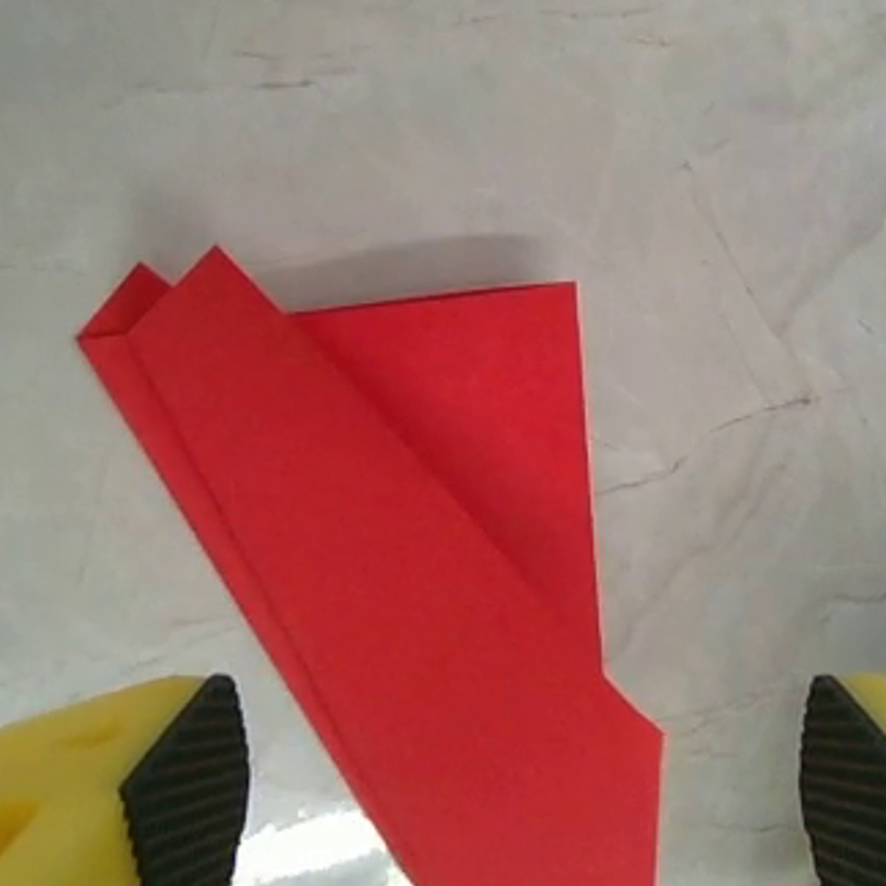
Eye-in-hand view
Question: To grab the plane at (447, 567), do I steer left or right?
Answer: Compared with the jaws, the plane at (447, 567) is off to the left.

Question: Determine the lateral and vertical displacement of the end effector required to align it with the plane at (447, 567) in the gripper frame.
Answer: To line the gripper up with the plane at (447, 567) in its own frame, it should move 1.1cm left and 4.2cm down.

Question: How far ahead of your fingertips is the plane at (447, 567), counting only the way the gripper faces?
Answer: The plane at (447, 567) lies ahead of the gripper tips, along the gripper axis, by 7.5cm.

